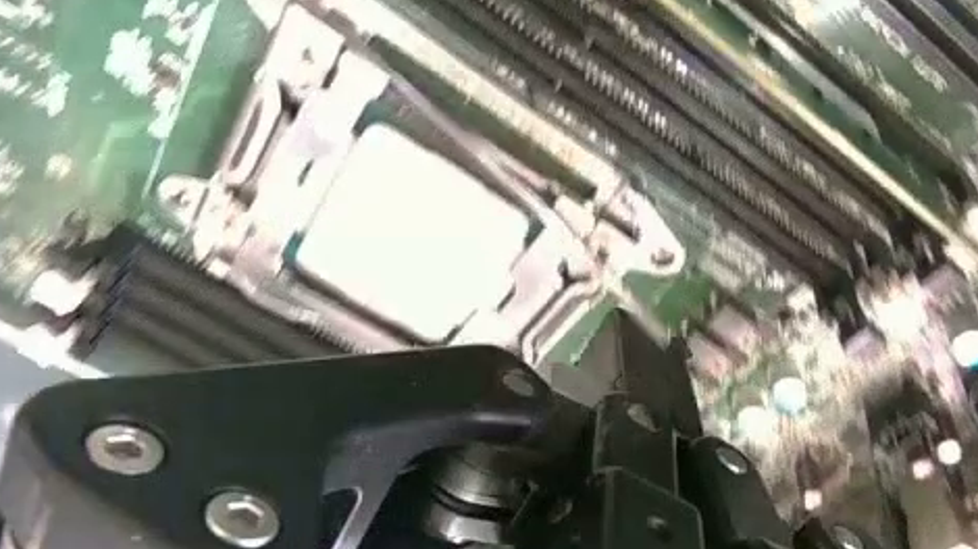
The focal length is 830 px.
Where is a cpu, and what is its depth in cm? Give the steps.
Pixel: (415, 233)
Edges: (329, 188), (504, 293)
Span in pixels = √((504 − 329)² + (293 − 188)²) = 204 px
Physical span ≈ 4.4 cm
Depth = focal length × physical span / span in pixels = 830 × 4.4 / 204 = 17.9 cm
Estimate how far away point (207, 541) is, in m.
0.069
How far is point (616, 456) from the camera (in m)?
0.111
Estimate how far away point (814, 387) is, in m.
0.208
